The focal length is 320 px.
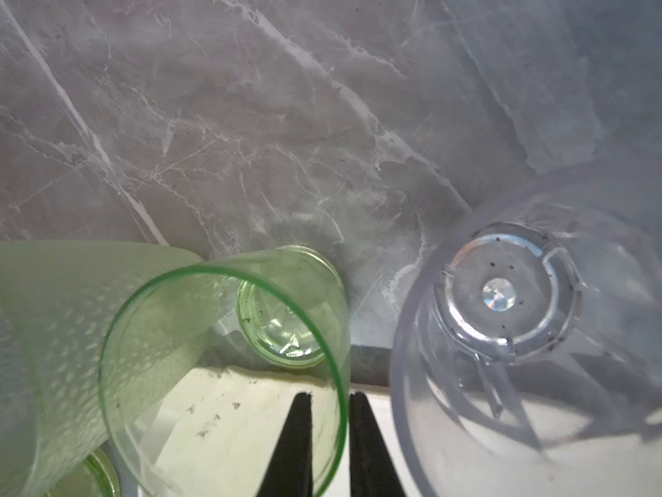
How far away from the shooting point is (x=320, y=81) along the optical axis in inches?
6.06

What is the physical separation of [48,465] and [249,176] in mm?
123

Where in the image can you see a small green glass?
[165,346]

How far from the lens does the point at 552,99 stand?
0.131 meters

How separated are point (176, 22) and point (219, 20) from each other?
0.087 ft

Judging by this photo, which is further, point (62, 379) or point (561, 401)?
point (561, 401)

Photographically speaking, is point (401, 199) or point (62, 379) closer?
point (62, 379)

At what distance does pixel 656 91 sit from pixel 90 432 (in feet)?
0.759

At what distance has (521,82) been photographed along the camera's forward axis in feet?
0.436

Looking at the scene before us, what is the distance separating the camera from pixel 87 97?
0.617ft

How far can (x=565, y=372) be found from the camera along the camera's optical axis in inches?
5.60

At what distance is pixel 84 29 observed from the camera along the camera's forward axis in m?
0.184

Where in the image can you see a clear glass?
(509, 296)

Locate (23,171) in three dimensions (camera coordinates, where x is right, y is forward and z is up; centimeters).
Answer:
(-19.7, 20.6, 4.7)

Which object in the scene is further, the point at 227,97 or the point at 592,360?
the point at 227,97

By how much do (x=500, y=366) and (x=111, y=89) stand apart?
0.248m

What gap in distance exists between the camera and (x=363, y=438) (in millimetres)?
77

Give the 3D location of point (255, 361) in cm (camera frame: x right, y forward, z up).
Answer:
(-3.9, 17.2, -5.4)

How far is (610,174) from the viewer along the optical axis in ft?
0.425
